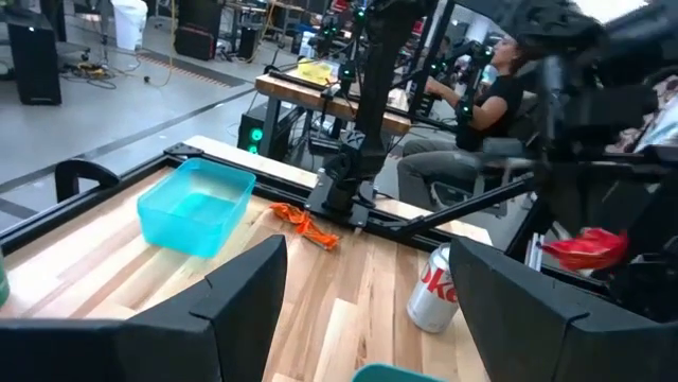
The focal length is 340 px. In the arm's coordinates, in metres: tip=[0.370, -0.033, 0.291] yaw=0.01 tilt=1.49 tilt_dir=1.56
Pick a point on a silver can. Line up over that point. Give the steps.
Silver can: pixel (433, 292)
Where the gripper would land: below the picture
Gap right in the picture ~ 0.179 m
Gap up in the picture ~ 0.281 m
Picture right, in the arm's axes = (cos(yaw), sin(yaw)) = (cos(0.01), sin(0.01)) = (1.000, 0.010)
Picture up, in the arm's axes = (-sin(yaw), cos(yaw)) = (-0.010, 1.000)
Move = gap right * picture right + gap up * picture up = 0.179 * (1.000, 0.010) + 0.281 * (-0.010, 1.000) = (0.176, 0.283) m
Goal = tip + move = (0.370, -0.033) + (0.176, 0.283) = (0.546, 0.250) m
Distance to move = sqrt(0.176**2 + 0.283**2) = 0.333 m
Lined up to begin with (within 0.02 m)? 0.333 >= 0.02, so no
